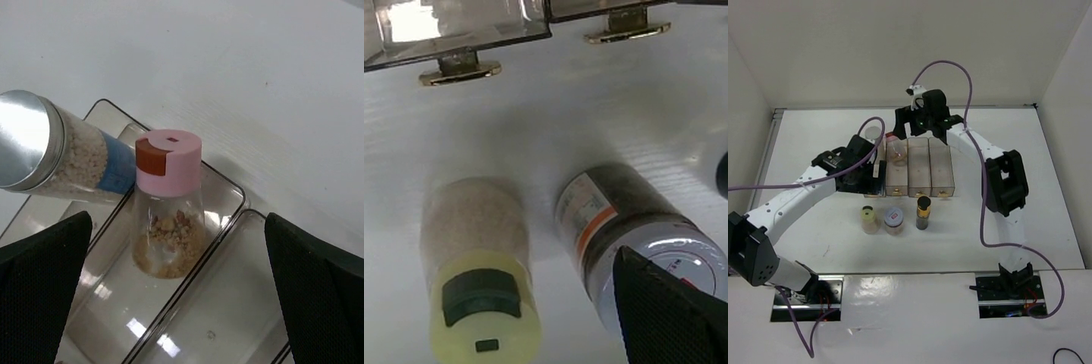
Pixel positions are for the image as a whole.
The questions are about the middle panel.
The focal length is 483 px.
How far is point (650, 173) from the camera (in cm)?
29.3
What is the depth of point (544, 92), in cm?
26.9
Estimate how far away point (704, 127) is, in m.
0.28
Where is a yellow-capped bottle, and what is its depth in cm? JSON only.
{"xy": [479, 290], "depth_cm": 19.3}
